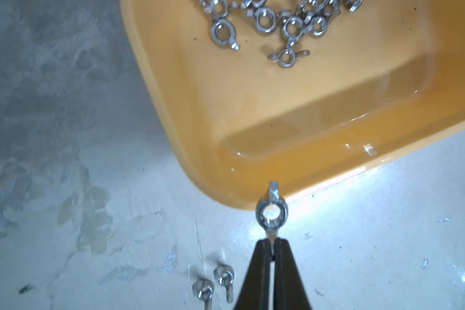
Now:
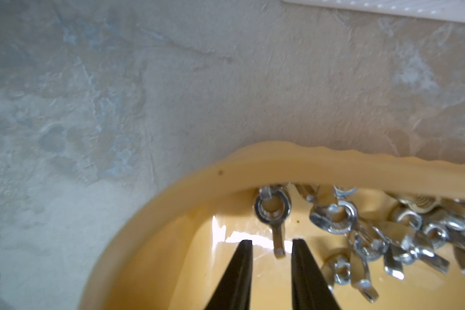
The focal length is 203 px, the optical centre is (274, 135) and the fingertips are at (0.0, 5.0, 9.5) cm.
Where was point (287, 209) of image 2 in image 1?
[233, 30]
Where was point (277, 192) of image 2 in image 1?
[222, 22]
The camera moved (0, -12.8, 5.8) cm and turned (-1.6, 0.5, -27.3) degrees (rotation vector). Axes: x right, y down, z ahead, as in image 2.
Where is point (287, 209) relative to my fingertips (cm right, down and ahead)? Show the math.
Match in image 1: (233, 30)
Lens distortion: small
With the camera's turn undone = (233, 30) rotated by (1.6, -0.5, 27.3) degrees = (286, 15)
Disparity in y = 15 - 209 = -194 px
Pixels from centre = 15 - 135 = -120 px
Depth = (focal length * move down - pixels from centre * move ahead) / disparity = (203 * (-12.8) - (-120) * 5.8) / (-194) = (-2598.4 - (-696)) / (-194) = -1902.4 / (-194) = 9.8 cm
Right of the camera ~ 0.6 cm
Down from the camera ~ 3.4 cm
From the fingertips = (right, down, depth) - fingertips = (0.6, 3.4, 9.8) - (0.0, 5.0, 9.5) = (0.6, -1.6, 0.3) cm
Between the fingers? maybe
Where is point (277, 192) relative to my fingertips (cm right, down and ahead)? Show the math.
Match in image 1: (222, 22)
Lens distortion: small
With the camera's turn undone = (222, 22) rotated by (1.6, -0.5, 27.3) degrees = (279, 3)
Disparity in y = 3 - 192 = -189 px
Pixels from centre = 3 - 135 = -132 px
Depth = (focal length * move down - pixels from centre * move ahead) / disparity = (203 * (-12.8) - (-132) * 5.8) / (-189) = (-2598.4 - (-765.6)) / (-189) = -1832.8 / (-189) = 9.7 cm
Right of the camera = (x - centre x) * depth / focal length = (277 - 274) * 9.7 / 203 = 0.1 cm
Down from the camera = (y - centre y) * depth / focal length = (192 - 135) * 9.7 / 203 = 2.7 cm
From the fingertips = (right, down, depth) - fingertips = (0.1, 2.7, 9.7) - (0.0, 5.0, 9.5) = (0.1, -2.3, 0.2) cm
Between the fingers? no
